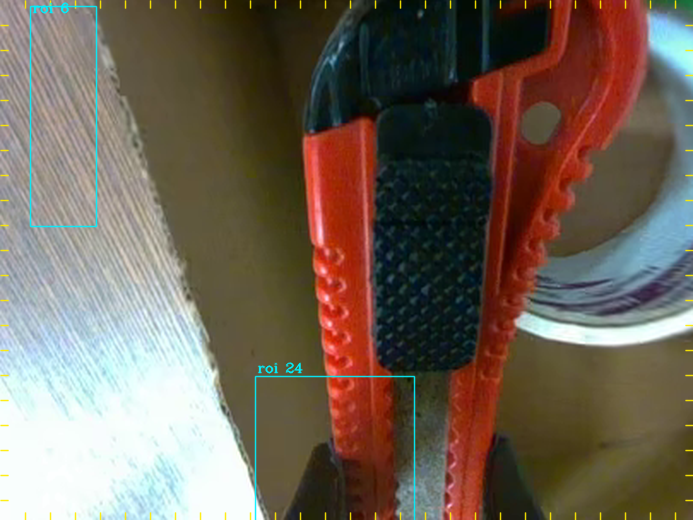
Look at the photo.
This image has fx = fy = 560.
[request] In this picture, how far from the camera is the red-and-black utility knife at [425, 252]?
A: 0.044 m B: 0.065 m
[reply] B: 0.065 m
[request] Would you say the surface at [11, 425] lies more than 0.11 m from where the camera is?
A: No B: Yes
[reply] B: Yes
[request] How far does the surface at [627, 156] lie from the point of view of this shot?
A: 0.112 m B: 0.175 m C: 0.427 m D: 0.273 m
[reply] B: 0.175 m
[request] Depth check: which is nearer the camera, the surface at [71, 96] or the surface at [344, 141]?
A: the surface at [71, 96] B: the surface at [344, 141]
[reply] B: the surface at [344, 141]
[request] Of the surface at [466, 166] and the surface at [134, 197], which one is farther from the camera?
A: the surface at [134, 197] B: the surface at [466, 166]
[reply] A: the surface at [134, 197]
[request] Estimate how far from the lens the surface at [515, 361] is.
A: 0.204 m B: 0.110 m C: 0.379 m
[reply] A: 0.204 m
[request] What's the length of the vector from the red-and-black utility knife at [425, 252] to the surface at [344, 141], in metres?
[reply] 0.016 m
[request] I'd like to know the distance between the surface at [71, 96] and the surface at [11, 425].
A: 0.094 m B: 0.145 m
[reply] B: 0.145 m
